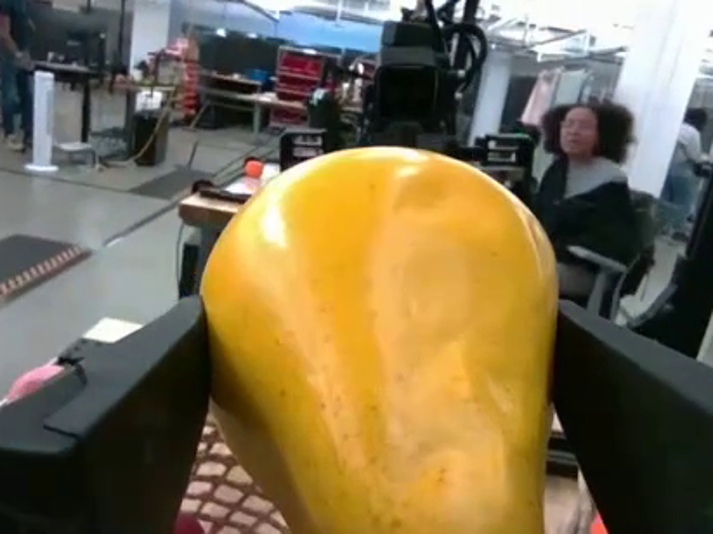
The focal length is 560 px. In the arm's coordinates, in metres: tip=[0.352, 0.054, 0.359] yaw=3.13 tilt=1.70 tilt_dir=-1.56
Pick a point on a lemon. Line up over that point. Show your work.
Lemon: pixel (377, 338)
Spot straight below the gripper: (390, 328)
Error right in the image ~ -0.005 m
Error up in the image ~ -0.024 m
Image right, in the arm's axes = (cos(yaw), sin(yaw)) = (cos(3.13), sin(3.13)) = (-1.000, 0.012)
Image up, in the arm's axes = (-sin(yaw), cos(yaw)) = (-0.012, -1.000)
Move = error right * image right + error up * image up = -0.005 * (-1.000, 0.012) + (-0.024) * (-0.012, -1.000) = (0.005, 0.024) m
New position = tip + move = (0.352, 0.054) + (0.005, 0.024) = (0.357, 0.078) m
Length of the move = sqrt(0.005**2 + 0.024**2) = 0.025 m
Lined up to begin with (within 0.02 m)? 0.025 >= 0.02, so no
